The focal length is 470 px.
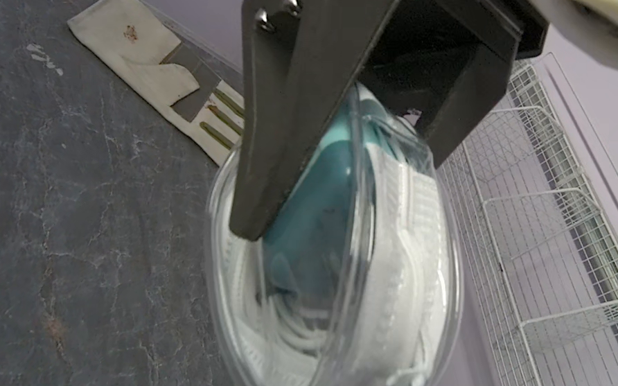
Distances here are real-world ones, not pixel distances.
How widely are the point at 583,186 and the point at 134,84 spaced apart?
0.553m

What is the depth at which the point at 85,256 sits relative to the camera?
49.1cm

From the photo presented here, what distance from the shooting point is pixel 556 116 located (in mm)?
555

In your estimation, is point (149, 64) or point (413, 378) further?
point (149, 64)

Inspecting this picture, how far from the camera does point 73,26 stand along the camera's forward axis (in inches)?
23.25

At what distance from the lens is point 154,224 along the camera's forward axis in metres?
0.560

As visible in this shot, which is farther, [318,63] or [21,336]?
[21,336]

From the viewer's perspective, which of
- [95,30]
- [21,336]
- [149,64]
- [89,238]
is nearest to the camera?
[21,336]

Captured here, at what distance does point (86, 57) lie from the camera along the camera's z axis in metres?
0.592

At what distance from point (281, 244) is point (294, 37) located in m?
0.049

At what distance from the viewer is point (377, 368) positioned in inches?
3.81

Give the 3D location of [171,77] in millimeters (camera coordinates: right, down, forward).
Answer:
(-171, -145, 663)

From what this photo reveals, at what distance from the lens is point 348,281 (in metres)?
0.094

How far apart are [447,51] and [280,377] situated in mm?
88

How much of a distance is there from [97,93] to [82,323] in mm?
241

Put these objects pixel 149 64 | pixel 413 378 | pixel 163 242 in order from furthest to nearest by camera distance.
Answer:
pixel 149 64 > pixel 163 242 > pixel 413 378

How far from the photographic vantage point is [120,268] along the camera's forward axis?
0.510 metres

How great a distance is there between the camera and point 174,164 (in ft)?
2.014

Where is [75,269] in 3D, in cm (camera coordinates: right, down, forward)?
(-20.1, 6.2, 48.1)

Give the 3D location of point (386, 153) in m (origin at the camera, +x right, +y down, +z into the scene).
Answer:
(0.018, -0.008, 0.102)

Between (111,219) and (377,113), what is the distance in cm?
46.8

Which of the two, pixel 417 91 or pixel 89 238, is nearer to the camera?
pixel 417 91

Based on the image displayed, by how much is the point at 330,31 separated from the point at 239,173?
0.148 feet
